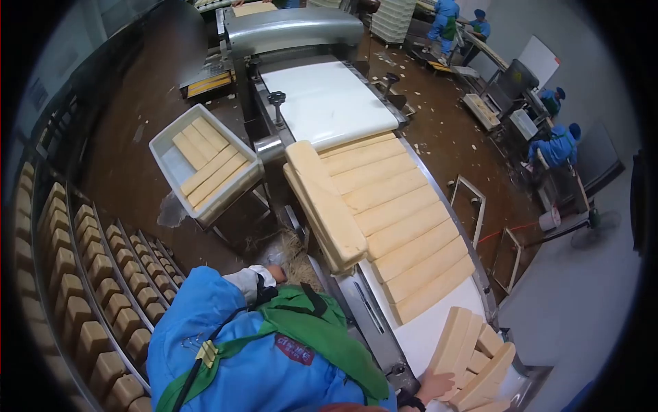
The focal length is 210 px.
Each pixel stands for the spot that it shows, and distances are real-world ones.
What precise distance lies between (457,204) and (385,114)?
4.914ft

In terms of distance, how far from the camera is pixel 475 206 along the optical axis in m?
1.816

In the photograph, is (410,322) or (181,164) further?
(181,164)

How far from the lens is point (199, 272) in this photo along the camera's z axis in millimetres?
323

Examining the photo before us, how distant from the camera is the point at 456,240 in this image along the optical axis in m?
0.660

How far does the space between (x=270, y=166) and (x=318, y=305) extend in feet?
1.392

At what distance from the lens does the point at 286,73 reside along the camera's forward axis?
865mm

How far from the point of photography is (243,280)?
16.67 inches

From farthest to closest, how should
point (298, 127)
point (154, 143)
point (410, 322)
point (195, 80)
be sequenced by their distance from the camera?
point (195, 80) > point (154, 143) > point (298, 127) > point (410, 322)

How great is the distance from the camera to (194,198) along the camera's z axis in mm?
853

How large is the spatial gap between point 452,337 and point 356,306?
37.8cm

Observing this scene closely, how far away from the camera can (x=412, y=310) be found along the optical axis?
564 millimetres

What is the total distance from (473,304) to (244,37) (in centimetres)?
142.6

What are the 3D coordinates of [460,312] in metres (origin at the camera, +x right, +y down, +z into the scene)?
(0.474, 0.388, 0.565)

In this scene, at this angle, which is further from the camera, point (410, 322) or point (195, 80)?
point (195, 80)

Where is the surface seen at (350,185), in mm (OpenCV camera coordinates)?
(77, -57, 682)

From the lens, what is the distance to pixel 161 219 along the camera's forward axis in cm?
137.2

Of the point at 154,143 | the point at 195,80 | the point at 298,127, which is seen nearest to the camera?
the point at 298,127

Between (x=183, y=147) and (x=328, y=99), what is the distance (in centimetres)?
85.4

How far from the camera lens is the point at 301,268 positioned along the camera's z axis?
1.420m

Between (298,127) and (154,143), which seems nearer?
(298,127)

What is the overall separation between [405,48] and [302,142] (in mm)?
3884

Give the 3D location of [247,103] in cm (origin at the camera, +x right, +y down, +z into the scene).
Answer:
(-41.2, -51.7, 94.5)
